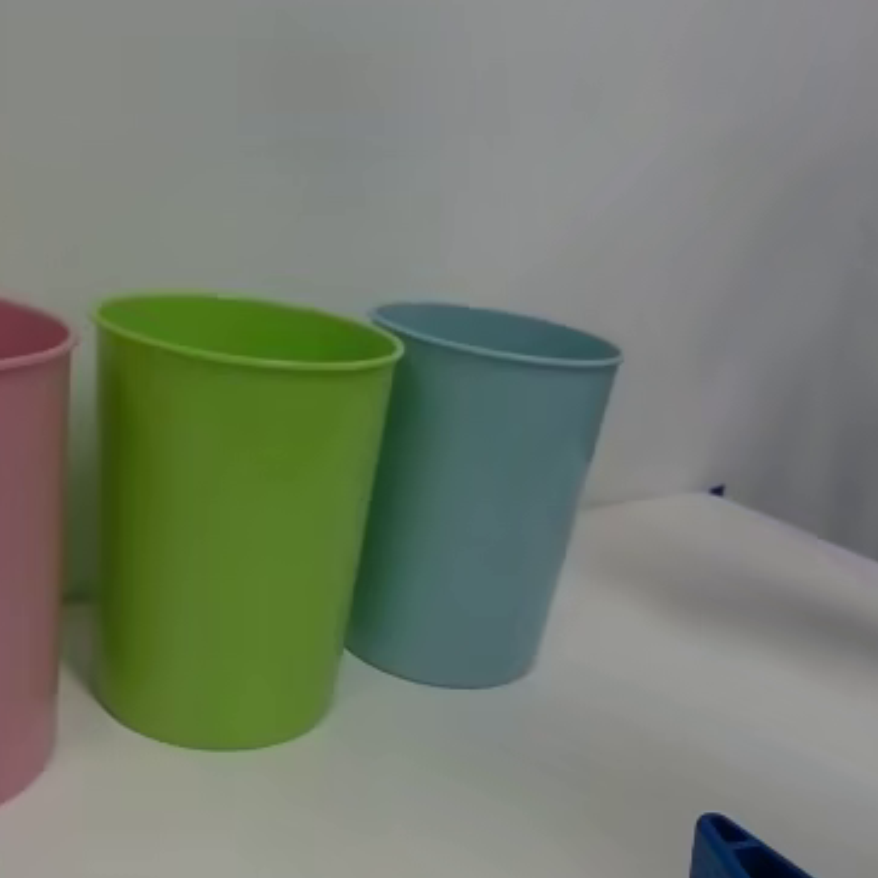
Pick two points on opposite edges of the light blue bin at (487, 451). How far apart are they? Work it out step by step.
Actual size ≈ 25.9 cm
Edges: (450, 686), (500, 312)
Apparent size = √((500 − 450)² + (686 − 312)²) = 377 px
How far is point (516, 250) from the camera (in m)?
0.742
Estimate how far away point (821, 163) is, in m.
0.913
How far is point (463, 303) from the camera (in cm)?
68.0
